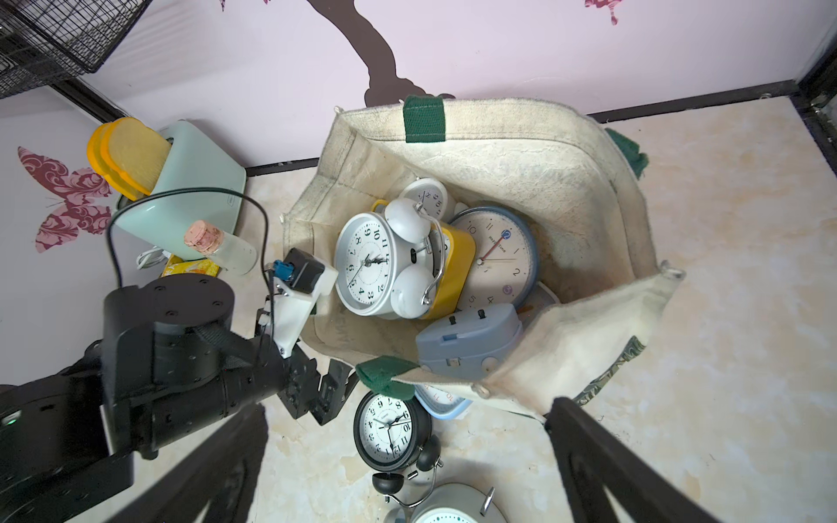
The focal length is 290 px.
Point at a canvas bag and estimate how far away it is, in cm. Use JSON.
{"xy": [518, 153], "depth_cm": 26.1}
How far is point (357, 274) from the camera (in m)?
0.309
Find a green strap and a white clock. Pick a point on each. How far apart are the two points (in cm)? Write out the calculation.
Green strap: at (423, 111), depth ≈ 27.7 cm
White clock: at (425, 191), depth ≈ 34.8 cm
Offset in the image plane ≈ 5.7 cm
Depth offset = 34.8 − 27.7 = 7.1 cm
Straight-line distance = √(offset in the image plane² + depth offset²) = √(5.7² + 7.1²) = 9.1 cm
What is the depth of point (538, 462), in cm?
32.3
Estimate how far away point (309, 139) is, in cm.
63.5
